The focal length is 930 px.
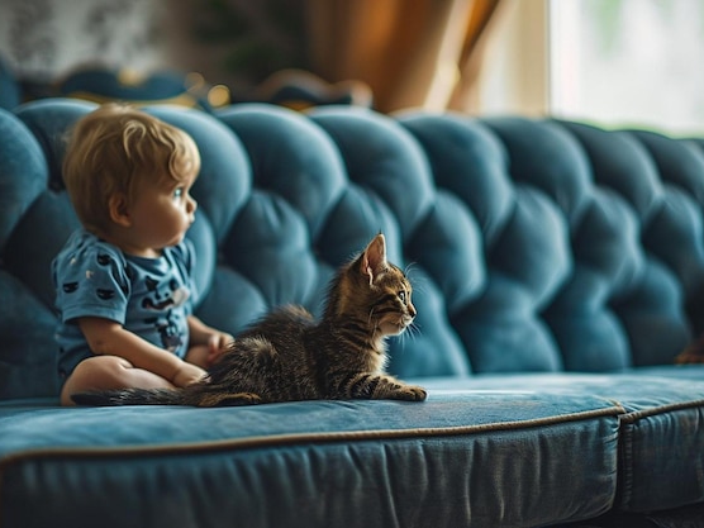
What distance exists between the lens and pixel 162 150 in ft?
5.22

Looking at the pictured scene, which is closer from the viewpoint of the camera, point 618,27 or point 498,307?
point 498,307

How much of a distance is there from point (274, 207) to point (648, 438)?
90 centimetres

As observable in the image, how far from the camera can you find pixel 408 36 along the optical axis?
3.52 meters

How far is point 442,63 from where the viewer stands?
3497mm

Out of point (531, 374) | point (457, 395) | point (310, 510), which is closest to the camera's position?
point (310, 510)

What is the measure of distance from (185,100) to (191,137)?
886 millimetres

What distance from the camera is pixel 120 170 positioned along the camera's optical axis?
5.18 feet

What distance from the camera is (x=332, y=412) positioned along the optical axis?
122cm

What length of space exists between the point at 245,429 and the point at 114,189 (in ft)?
2.07

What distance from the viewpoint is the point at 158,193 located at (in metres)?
1.60

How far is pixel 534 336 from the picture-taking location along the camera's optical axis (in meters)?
2.16

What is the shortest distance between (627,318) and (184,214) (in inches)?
48.1

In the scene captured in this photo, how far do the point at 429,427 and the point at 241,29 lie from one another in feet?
10.3

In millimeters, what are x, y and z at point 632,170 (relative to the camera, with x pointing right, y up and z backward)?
(728, 243, -2413)

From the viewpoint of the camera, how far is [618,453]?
141cm

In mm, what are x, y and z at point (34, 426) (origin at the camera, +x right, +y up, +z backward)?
(-363, -186, -1071)

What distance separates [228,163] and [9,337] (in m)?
0.55

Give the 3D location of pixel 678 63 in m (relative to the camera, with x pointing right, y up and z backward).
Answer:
(1.33, 0.82, -3.80)

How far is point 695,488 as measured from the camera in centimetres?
146

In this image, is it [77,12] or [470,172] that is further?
[77,12]

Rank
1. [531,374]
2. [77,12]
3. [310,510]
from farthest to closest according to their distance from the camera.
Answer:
[77,12], [531,374], [310,510]

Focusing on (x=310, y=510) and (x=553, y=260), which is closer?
(x=310, y=510)
